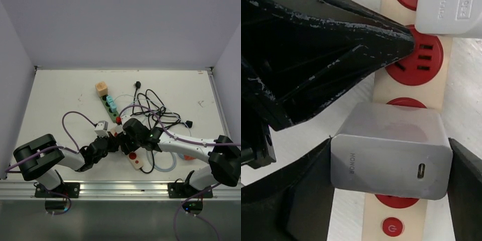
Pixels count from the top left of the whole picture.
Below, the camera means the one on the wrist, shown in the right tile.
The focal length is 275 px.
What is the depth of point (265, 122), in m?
0.124
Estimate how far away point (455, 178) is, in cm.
12.5
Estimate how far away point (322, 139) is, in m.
0.220
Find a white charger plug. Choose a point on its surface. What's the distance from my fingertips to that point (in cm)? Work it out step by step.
Where the fingertips would meet: at (390, 145), depth ≈ 14.9 cm
White charger plug: at (391, 156), depth ≈ 12.2 cm
Ahead = object depth - fingertip depth = 12.2 - 14.9 = -2.7 cm
Right of the fingertips ≈ 0.1 cm
Down from the fingertips ≈ 0.2 cm
Straight-line distance = √(ahead² + right² + down²) = √((-2.7)² + 0.1² + 0.2²) = 2.7 cm
